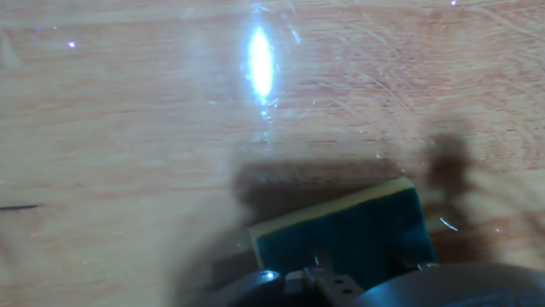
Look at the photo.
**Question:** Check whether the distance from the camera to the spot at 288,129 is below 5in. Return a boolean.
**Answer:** False

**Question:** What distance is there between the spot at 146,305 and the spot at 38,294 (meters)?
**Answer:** Roughly 0.063m.

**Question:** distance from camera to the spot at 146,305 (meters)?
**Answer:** Roughly 0.281m.

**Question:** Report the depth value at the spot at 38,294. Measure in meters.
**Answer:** Roughly 0.279m.

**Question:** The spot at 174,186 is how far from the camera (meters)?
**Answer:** Roughly 0.277m.

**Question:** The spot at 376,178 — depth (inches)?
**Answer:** Roughly 11.0in.

